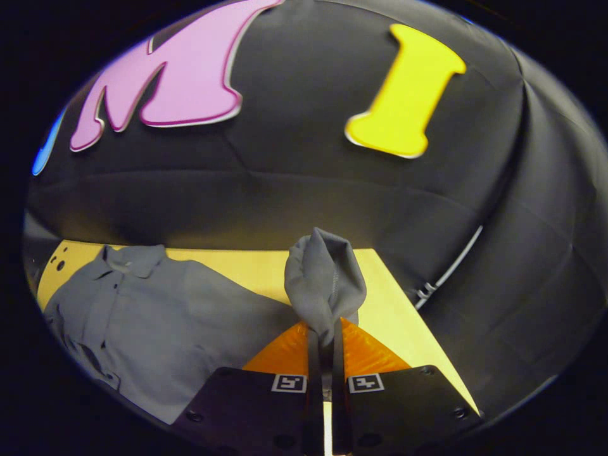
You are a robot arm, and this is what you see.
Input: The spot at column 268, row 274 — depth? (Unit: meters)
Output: About 0.406m from the camera.
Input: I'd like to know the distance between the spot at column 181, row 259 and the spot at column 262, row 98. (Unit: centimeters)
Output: I'd say 39.8cm.
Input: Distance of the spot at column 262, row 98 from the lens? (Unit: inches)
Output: Its depth is about 8.5in.
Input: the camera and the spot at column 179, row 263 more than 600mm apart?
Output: No.
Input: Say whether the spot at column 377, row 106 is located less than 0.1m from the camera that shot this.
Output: No.
